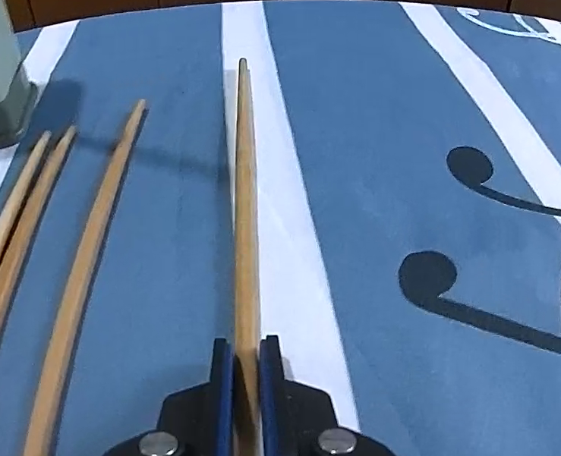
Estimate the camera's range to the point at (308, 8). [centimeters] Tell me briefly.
Depth: 29.7 cm.
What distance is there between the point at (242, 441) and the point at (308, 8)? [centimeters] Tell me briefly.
I get 27.9 cm.
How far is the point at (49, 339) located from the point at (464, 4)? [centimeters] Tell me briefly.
It's about 161.5 cm.
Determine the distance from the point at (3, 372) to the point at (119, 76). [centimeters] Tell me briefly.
roughly 17.2 cm
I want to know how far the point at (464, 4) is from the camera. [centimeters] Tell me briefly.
It's 135.6 cm away.
